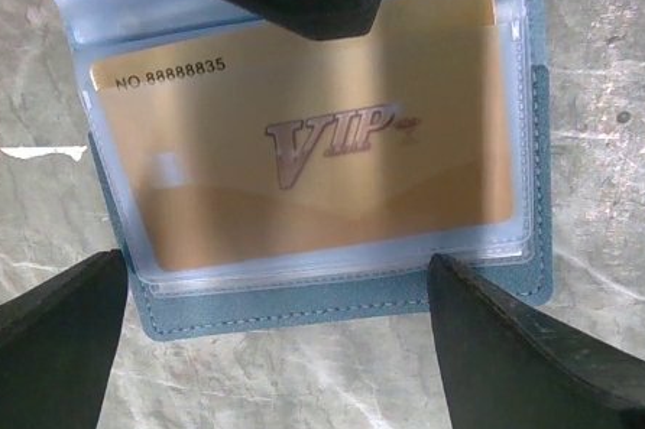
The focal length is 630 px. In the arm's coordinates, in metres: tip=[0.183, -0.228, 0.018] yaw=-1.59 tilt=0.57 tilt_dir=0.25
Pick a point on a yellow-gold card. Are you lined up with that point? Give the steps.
Yellow-gold card: at (304, 146)
Where the gripper would land: (275, 265)
Gap right in the picture ≈ 0.006 m
Gap up in the picture ≈ 0.030 m
Picture right, in the arm's axes = (cos(yaw), sin(yaw)) = (cos(-1.59), sin(-1.59)) = (-0.019, -1.000)
Picture up, in the arm's axes = (-sin(yaw), cos(yaw)) = (1.000, -0.019)
Move = gap right × picture right + gap up × picture up = 0.006 × (-0.019, -1.000) + 0.030 × (1.000, -0.019) = (0.030, -0.007) m
Goal = tip + move = (0.183, -0.228) + (0.030, -0.007) = (0.213, -0.235) m
Distance to move = √(0.030² + (-0.007)²) = 0.031 m
Lined up (within 0.02 m)? 0.031 ≥ 0.02, so no
